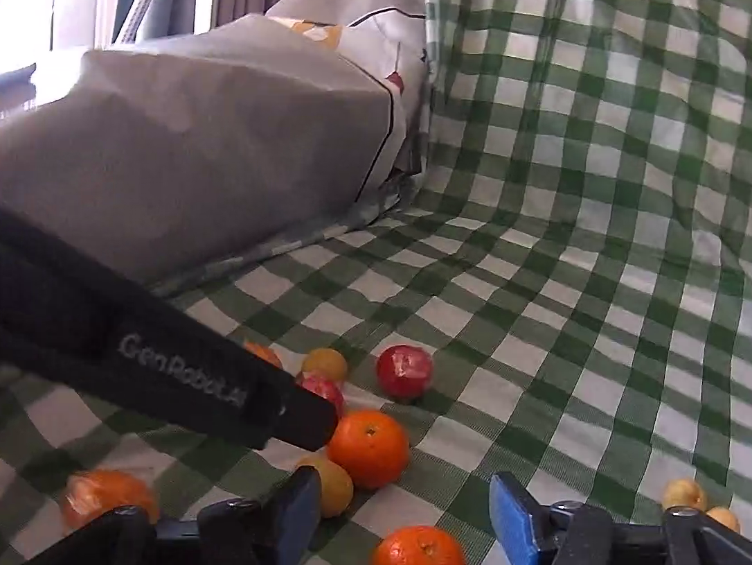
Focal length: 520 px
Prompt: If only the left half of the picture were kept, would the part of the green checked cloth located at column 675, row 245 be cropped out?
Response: yes

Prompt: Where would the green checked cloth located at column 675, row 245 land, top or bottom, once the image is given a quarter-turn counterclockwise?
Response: top

